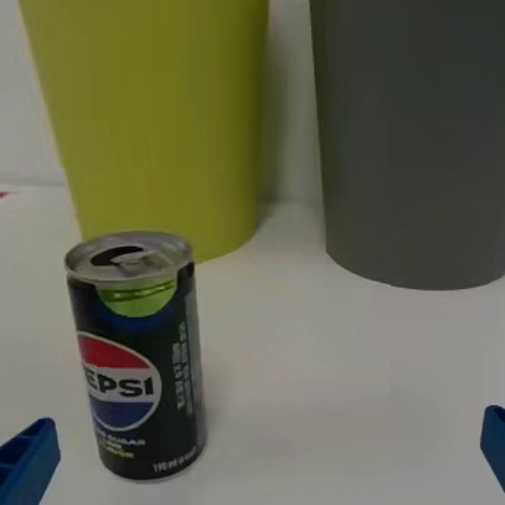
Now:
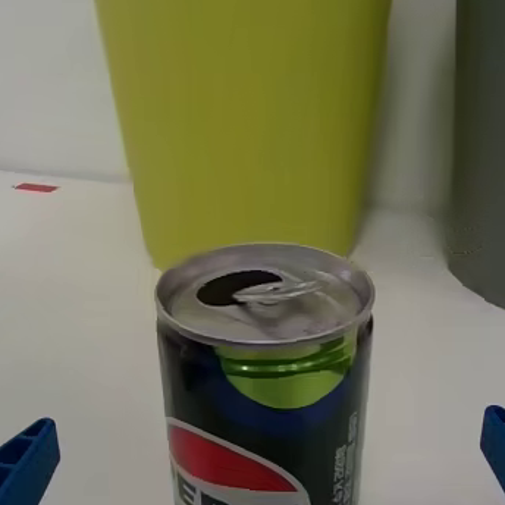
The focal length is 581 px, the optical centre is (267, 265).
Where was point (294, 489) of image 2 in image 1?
[148, 366]
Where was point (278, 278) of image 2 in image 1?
[141, 249]
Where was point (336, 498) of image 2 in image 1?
[177, 375]
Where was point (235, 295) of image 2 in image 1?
[112, 259]
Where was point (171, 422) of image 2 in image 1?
[78, 333]
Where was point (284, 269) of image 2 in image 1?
[145, 244]
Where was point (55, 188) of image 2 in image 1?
[5, 194]
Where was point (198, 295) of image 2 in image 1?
[91, 260]
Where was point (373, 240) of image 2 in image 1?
[271, 226]
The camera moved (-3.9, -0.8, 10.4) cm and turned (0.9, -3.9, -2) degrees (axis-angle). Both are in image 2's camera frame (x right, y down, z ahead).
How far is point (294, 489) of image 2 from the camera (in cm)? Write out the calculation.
In image 1: (148, 366)
Lens distortion: small
Corrected for the turn = (148, 366) rotated by (-0.9, 3.9, 2) degrees = (185, 371)
Disparity in y = 371 − 489 = -118 px
Pixels from centre = 371 − 265 = 106 px
Depth = (focal length × move down − pixels from centre × move ahead) ÷ disparity = (581 × (-0.8) − 106 × 10.4) ÷ (-118) = (-464.8 − 1102.4) ÷ (-118) = -1567.2 ÷ (-118) = 13.3 cm
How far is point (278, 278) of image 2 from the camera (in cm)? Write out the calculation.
In image 1: (141, 249)
Lens distortion: small
Corrected for the turn = (141, 249) rotated by (-0.9, 3.9, 2) degrees = (182, 255)
Disparity in x = 182 − 278 = -96 px
Pixels from centre = 182 − 267 = -85 px
Depth = (focal length × move right − pixels from centre × move ahead) ÷ disparity = (581 × (-3.9) − (-85) × 10.4) ÷ (-96) = (-2265.9 − (-884)) ÷ (-96) = -1381.9 ÷ (-96) = 14.4 cm
